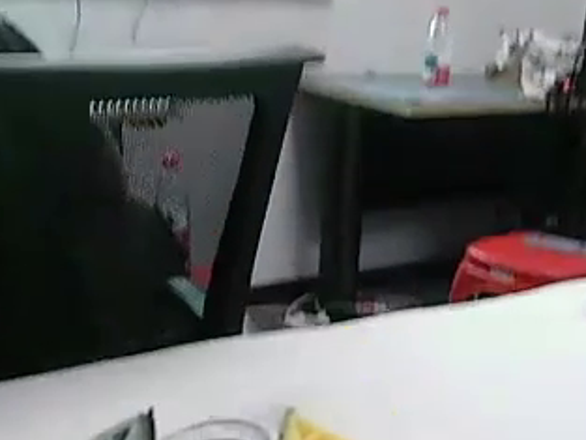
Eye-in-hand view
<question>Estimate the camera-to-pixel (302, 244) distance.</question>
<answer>about 226.2 cm</answer>
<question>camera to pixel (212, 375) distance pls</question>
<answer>about 49.4 cm</answer>
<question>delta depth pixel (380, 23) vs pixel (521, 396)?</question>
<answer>about 179.0 cm</answer>
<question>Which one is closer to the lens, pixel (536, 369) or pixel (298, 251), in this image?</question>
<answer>pixel (536, 369)</answer>
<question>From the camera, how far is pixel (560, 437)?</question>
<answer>about 41.2 cm</answer>
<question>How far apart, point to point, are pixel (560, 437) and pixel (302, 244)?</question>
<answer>about 185.3 cm</answer>
